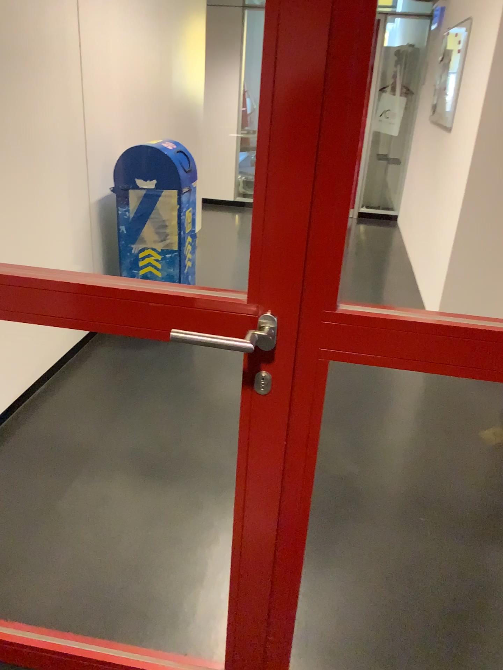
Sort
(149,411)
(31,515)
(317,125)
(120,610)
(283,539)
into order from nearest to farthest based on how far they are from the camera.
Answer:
(317,125) < (283,539) < (120,610) < (31,515) < (149,411)

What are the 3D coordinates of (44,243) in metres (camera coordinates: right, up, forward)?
(-0.96, 0.41, 2.58)

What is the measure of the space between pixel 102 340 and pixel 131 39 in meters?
1.78

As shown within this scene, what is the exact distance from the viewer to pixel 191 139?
4859mm

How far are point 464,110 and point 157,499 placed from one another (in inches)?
116

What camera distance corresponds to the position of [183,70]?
4.40 meters

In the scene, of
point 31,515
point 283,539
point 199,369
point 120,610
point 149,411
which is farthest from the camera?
point 199,369

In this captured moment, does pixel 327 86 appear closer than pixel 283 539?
Yes

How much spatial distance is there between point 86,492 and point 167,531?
372 mm

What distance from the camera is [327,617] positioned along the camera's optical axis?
1657mm

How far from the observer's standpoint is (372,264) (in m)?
2.09

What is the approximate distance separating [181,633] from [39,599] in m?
0.44

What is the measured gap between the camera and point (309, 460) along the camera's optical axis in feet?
3.53

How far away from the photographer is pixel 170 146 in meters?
3.15

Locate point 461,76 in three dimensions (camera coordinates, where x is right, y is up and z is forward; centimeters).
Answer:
(131, 162, 350)

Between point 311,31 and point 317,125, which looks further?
point 317,125

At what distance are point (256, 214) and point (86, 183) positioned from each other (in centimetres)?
233

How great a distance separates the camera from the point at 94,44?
111 inches

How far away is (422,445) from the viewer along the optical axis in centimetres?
250

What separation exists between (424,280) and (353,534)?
7.41 feet

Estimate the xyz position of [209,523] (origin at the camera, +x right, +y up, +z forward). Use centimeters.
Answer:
(-15, -68, 198)

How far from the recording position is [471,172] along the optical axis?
338 centimetres
